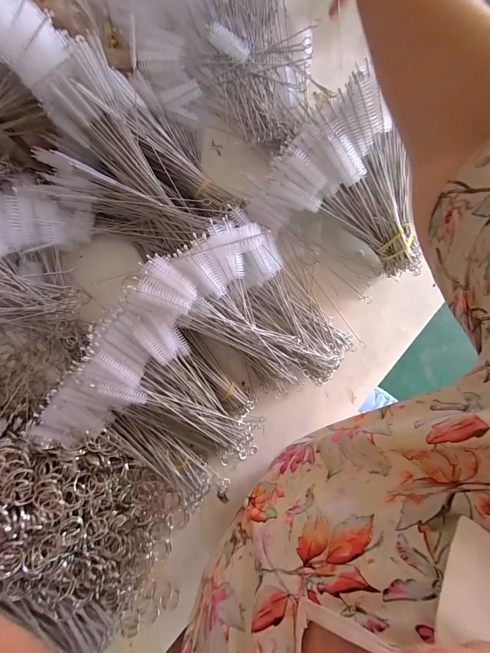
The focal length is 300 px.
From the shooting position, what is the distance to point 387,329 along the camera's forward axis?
420 mm

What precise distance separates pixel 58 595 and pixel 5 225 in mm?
415

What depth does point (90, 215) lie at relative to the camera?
1.233 feet

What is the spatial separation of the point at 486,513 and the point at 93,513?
38.4 centimetres

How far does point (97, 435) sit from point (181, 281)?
0.204 metres

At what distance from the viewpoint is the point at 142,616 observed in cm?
36.0

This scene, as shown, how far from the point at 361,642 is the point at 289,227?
0.385m

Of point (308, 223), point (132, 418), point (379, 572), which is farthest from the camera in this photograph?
point (308, 223)

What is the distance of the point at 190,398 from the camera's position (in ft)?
1.147

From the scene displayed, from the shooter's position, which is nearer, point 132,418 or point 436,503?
point 436,503

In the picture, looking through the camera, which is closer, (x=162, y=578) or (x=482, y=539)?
(x=482, y=539)

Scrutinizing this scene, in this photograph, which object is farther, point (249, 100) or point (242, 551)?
point (249, 100)

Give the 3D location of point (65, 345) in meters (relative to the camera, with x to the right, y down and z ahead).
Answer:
(-0.215, 0.023, 0.355)

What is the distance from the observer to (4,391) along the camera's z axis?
14.74 inches

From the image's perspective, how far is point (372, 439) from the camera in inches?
7.73

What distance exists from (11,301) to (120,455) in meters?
0.208

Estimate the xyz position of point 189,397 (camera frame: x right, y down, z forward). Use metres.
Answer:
(-0.066, 0.084, 0.349)

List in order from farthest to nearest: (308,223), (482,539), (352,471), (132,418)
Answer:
(308,223), (132,418), (352,471), (482,539)

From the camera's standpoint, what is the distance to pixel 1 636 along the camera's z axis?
26.6 cm

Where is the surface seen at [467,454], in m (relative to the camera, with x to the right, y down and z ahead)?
(0.120, 0.069, 0.159)

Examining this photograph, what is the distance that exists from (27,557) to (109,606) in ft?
0.373

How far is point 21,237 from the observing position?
0.338 m

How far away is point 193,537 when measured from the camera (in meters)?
0.378
